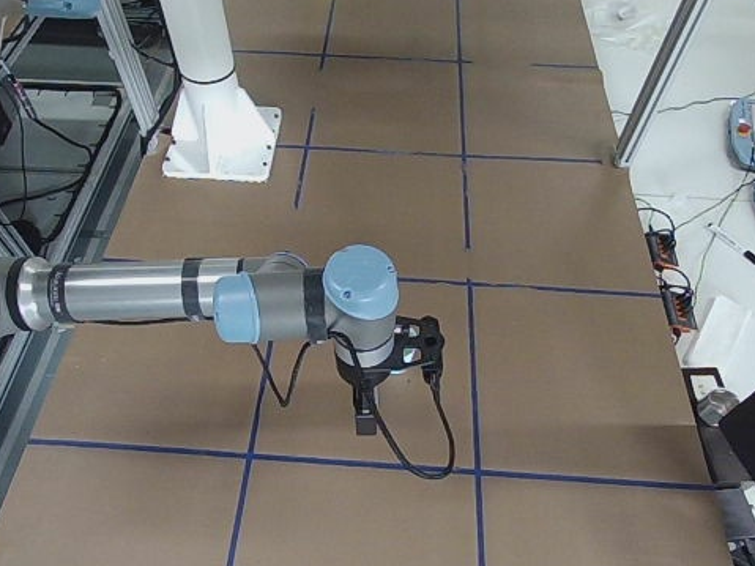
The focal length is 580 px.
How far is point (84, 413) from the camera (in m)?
1.07
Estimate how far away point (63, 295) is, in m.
0.71
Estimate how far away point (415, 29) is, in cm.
179.7
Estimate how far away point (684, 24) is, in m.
1.12
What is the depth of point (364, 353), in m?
0.66
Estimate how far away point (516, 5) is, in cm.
187.9
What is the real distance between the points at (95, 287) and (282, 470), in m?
0.47
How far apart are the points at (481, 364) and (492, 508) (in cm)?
27.1
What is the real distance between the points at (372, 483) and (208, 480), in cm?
28.2
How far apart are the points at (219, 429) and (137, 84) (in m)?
0.82
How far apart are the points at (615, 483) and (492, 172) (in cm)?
77.1
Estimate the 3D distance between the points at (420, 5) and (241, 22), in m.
0.57
